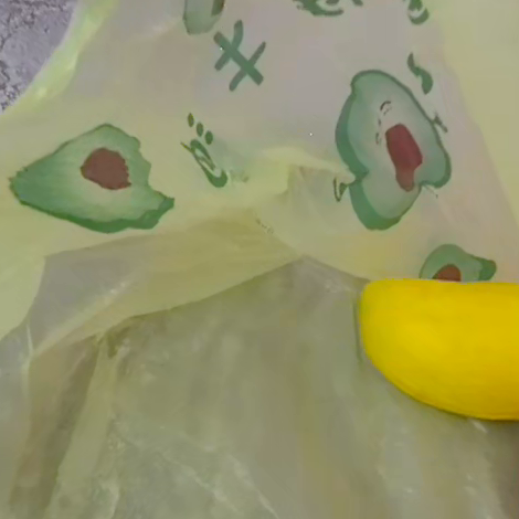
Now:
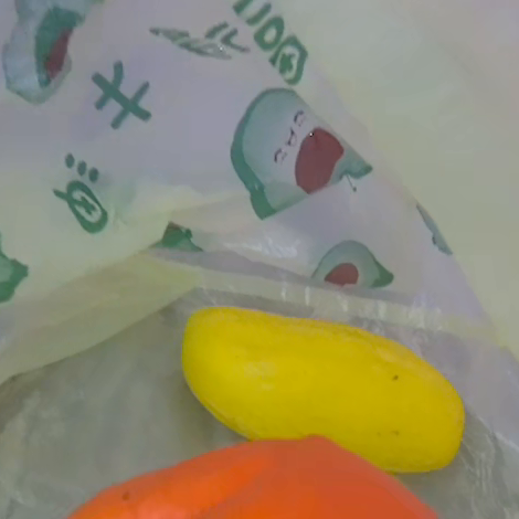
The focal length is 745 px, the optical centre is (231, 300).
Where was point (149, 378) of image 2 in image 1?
[238, 333]
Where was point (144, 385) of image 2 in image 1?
[233, 341]
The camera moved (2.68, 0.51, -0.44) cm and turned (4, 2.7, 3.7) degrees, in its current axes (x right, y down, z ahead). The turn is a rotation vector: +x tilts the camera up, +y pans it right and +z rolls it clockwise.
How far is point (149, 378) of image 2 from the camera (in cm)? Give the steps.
In image 1: (238, 333)
Lens distortion: small, but non-square pixels can throw off triangulation
Depth ~ 34.4 cm
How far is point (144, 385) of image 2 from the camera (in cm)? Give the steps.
In image 1: (233, 341)
Lens distortion: small
Corrected for the turn = (233, 341) rotated by (-4, -2.7, -3.7) degrees = (202, 394)
Parallax in x = 202 - 144 = 58 px
Pixels from centre = 202 - 231 = -29 px
Depth = (focal length * move right - pixels from centre * move ahead) / parallax = (745 * 2.68 - (-29) * (-0.44)) / 58 = (1996.6 - 12.76) / 58 = 1983.84 / 58 = 34.2 cm
